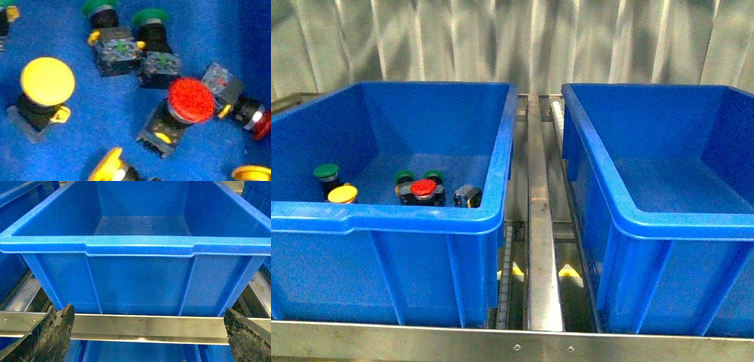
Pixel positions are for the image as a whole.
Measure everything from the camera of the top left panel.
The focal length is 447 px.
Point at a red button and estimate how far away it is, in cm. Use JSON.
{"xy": [191, 101], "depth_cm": 35.3}
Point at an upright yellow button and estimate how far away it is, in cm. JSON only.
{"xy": [48, 82], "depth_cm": 32.3}
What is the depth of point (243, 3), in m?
0.553
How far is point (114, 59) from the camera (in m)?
0.415
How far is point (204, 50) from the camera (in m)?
0.495
